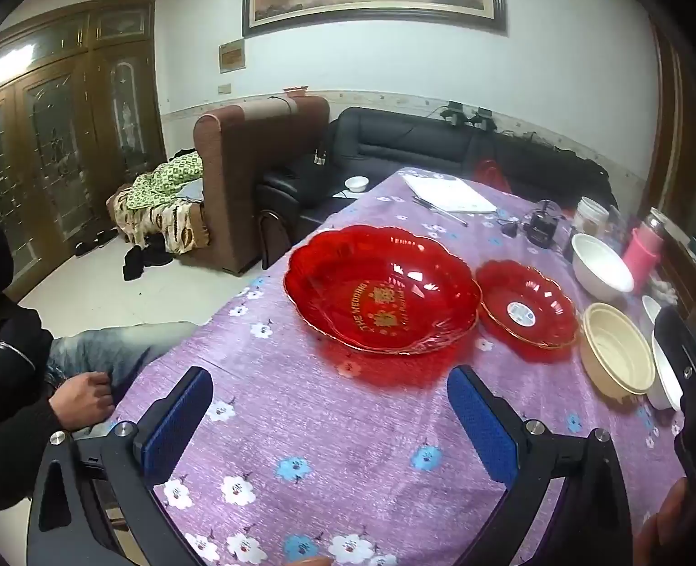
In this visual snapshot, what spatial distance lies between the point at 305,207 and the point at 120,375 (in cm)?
108.0

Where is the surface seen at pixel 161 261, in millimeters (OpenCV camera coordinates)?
(-1233, -148, 1562)

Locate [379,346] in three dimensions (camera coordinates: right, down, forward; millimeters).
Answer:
(29, 58, 250)

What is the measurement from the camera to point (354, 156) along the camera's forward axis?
1.49 meters

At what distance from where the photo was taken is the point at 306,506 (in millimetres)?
139

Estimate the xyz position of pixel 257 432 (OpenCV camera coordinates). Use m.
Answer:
(-0.067, 0.113, 0.182)

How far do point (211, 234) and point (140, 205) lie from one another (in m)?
0.71

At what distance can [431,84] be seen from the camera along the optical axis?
1332 mm

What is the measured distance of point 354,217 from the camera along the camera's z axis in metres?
0.44

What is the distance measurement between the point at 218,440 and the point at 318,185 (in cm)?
130.5

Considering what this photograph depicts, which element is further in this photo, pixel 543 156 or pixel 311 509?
pixel 543 156

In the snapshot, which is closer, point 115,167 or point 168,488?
point 168,488

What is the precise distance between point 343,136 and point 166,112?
2.31m

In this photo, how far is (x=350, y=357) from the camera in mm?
245

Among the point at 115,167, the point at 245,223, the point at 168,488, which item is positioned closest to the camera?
the point at 168,488

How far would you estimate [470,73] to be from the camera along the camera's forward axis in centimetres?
119.2

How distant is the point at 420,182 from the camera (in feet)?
2.02

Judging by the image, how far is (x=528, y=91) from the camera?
43.20 inches

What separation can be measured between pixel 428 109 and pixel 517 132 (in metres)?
0.57

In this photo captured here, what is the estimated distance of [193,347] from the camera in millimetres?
234

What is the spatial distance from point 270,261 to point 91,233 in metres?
2.02

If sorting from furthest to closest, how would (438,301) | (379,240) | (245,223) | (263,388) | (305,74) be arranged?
(305,74), (245,223), (379,240), (438,301), (263,388)

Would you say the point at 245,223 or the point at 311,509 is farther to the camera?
the point at 245,223
